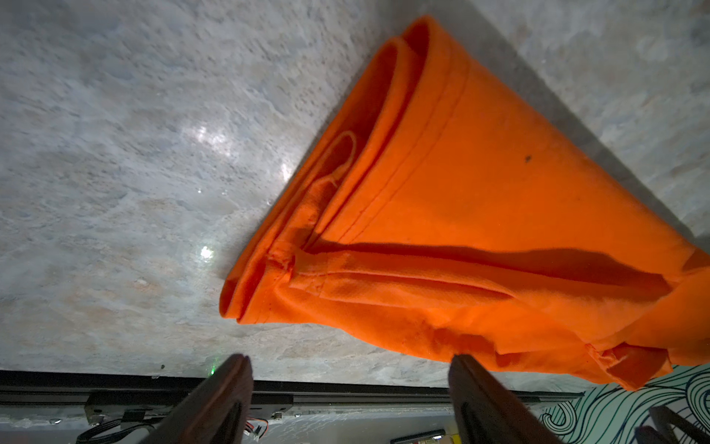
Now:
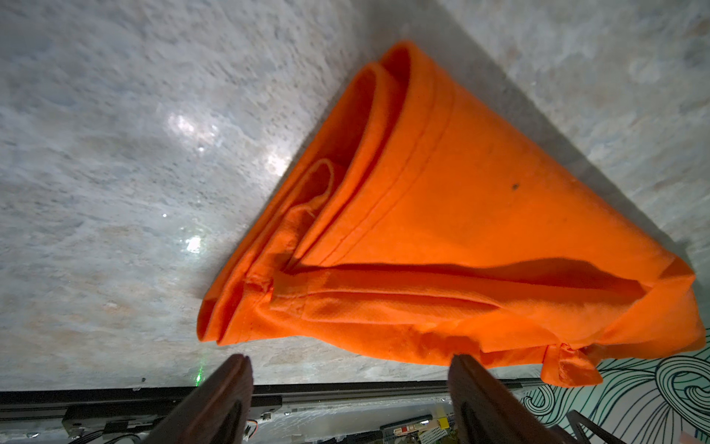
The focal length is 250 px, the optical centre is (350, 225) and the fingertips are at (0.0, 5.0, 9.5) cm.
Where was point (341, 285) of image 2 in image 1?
[358, 266]
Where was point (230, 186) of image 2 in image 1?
[259, 161]
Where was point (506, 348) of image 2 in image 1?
[522, 350]
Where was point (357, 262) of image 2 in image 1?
[374, 241]
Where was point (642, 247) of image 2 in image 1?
[662, 235]
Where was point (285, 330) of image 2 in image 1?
[301, 315]
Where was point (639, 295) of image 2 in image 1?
[664, 292]
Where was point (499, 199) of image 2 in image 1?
[512, 171]
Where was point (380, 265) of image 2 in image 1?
[396, 245]
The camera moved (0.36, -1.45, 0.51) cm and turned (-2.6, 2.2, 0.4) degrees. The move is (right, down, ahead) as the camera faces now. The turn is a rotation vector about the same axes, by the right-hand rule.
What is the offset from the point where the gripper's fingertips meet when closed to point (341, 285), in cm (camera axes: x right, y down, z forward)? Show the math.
Match in image 1: (358, 266)
Lens distortion: small
Corrected for the turn = (358, 266) rotated by (2.6, -2.2, -0.4) degrees = (349, 254)
Shift in y = 254 - 285 = -31 px
Pixels from centre = 254 - 225 = 29 px
Depth = (focal length * move down - pixels from centre * move ahead) / shift = (250 * (-1.45) - 29 * 0.51) / (-31) = (-362.5 - 14.79) / (-31) = -377.29 / (-31) = 12.2 cm
Right of the camera ~ -0.5 cm
Down from the camera ~ 2.7 cm
Offset = (right, down, depth) - fingertips = (-0.5, 2.7, 12.2) - (0.0, 5.0, 9.5) = (-0.5, -2.3, 2.7) cm
Would closing now pinch that exact spot? no
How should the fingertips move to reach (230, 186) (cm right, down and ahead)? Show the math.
Match in image 1: (259, 161)
Lens distortion: small
Corrected for the turn = (259, 161) rotated by (2.6, -2.2, -0.4) degrees = (246, 148)
Shift in y = 148 - 186 = -38 px
Pixels from centre = 148 - 225 = -77 px
Depth = (focal length * move down - pixels from centre * move ahead) / shift = (250 * (-1.45) - (-77) * 0.51) / (-38) = (-362.5 - (-39.27)) / (-38) = -323.23 / (-38) = 8.5 cm
Right of the camera = (x - centre x) * depth / focal length = (230 - 350) * 8.5 / 250 = -4.1 cm
Down from the camera = (y - centre y) * depth / focal length = (186 - 225) * 8.5 / 250 = -1.3 cm
Offset = (right, down, depth) - fingertips = (-4.1, -1.3, 8.5) - (0.0, 5.0, 9.5) = (-4.1, -6.3, -1.0) cm
Would closing now pinch that exact spot? no
